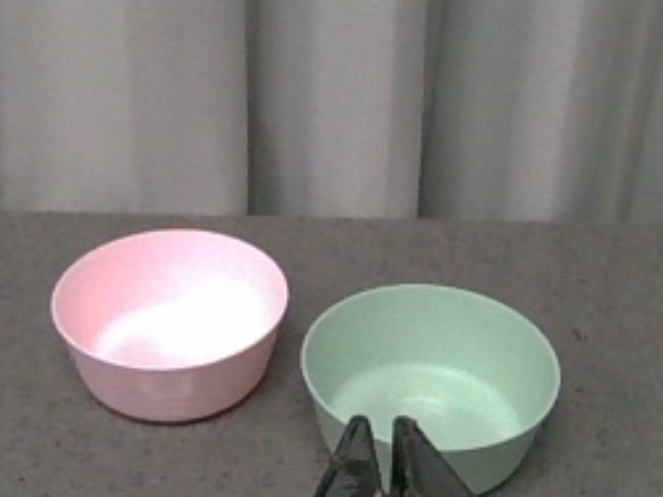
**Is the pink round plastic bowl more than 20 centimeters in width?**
No.

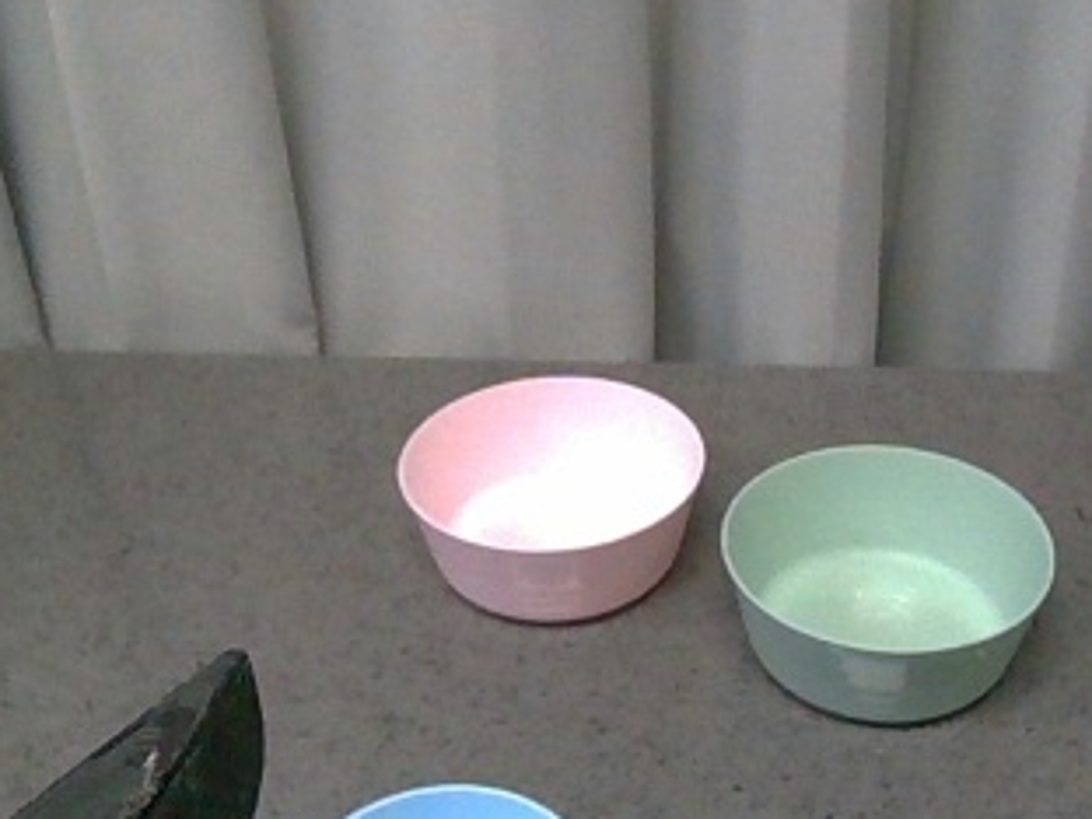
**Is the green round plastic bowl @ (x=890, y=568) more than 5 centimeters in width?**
Yes.

